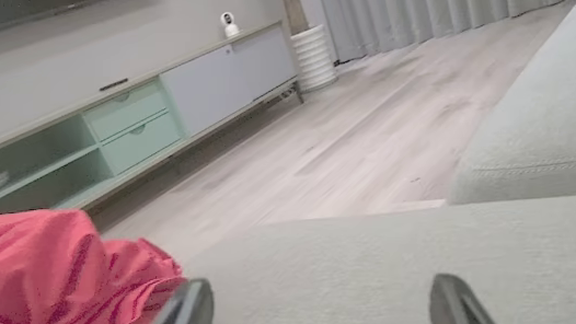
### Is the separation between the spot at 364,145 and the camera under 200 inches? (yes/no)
Yes.

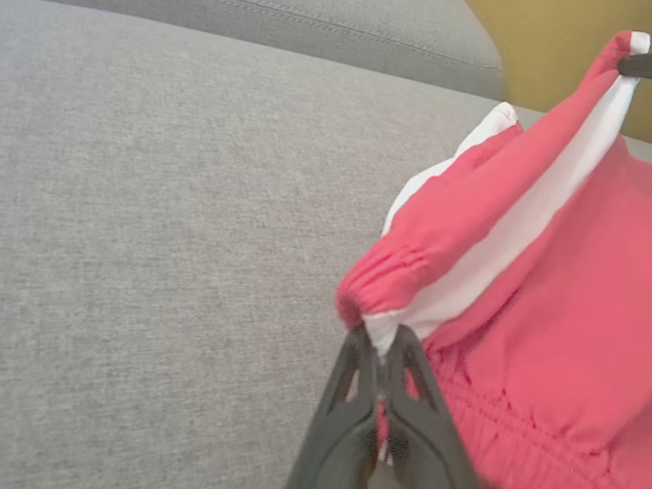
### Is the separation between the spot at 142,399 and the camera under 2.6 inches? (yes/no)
No.

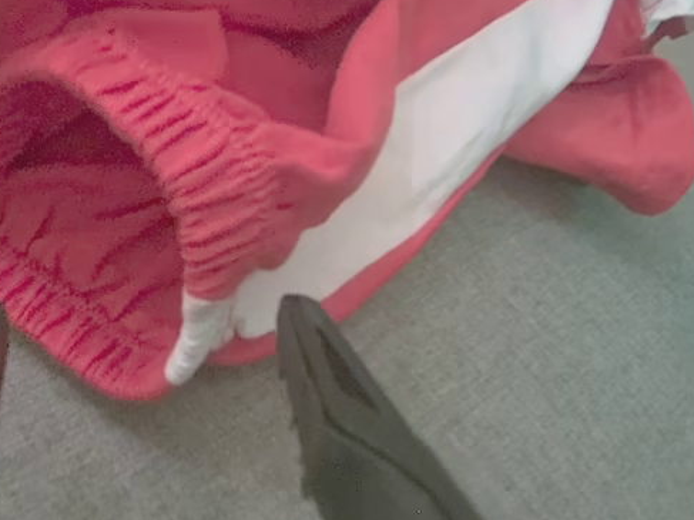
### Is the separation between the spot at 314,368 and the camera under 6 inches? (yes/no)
Yes.

